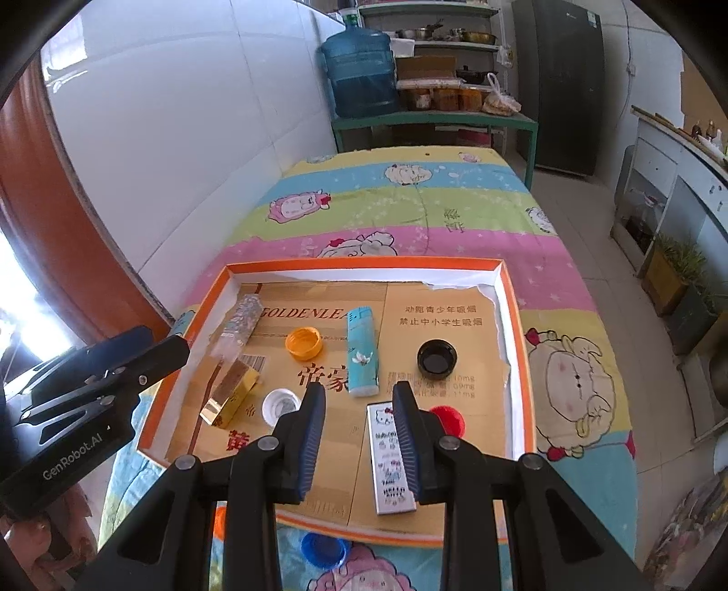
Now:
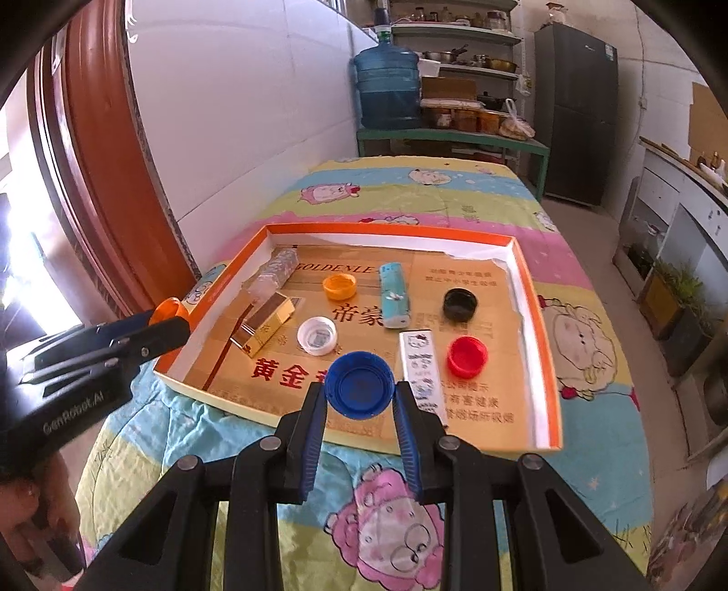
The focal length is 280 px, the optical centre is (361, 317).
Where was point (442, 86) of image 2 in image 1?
[418, 65]
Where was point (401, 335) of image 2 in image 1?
[369, 409]
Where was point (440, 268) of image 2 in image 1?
[416, 305]
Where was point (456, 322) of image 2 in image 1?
[433, 381]
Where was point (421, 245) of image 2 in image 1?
[395, 276]
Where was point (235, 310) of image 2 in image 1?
[204, 373]
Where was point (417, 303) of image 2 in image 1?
[389, 359]
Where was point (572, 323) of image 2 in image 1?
[567, 363]
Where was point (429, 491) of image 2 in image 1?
on the gripper
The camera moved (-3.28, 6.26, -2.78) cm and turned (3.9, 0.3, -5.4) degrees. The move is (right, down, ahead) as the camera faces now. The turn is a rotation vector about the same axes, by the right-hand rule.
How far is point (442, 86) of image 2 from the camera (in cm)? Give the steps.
In image 1: (418, 65)
Lens distortion: too large to triangulate
Depth ≈ 84.5 cm
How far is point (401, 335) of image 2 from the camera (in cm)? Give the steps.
In image 1: (369, 409)
Lens distortion: small
Without the rotation = (369, 409) rotated by (-3.9, -0.3, 5.4) degrees = (358, 431)
Shift in y = 431 − 335 = 96 px
Pixels from centre = 431 − 317 = 114 px
Depth = (focal length × move down − pixels from centre × move ahead) / shift = (280 × 6.26 − 114 × (-2.78)) / 96 = (1752.8 − (-316.92)) / 96 = 2069.72 / 96 = 21.6 cm
